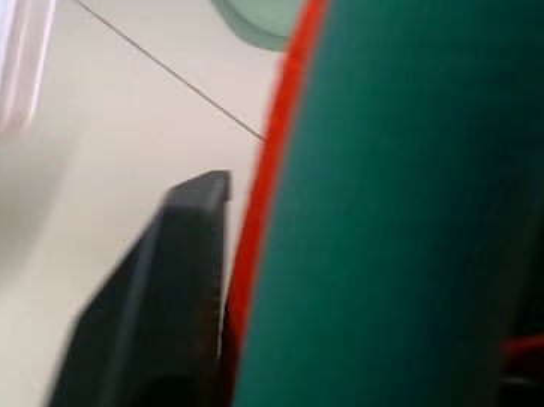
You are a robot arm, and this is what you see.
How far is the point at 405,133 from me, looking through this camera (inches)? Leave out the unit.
2.4
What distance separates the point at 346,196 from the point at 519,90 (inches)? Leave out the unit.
0.8
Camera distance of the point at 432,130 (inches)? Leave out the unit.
2.4
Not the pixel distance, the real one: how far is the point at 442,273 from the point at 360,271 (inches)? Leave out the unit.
0.3
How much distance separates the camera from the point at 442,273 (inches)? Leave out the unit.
2.5
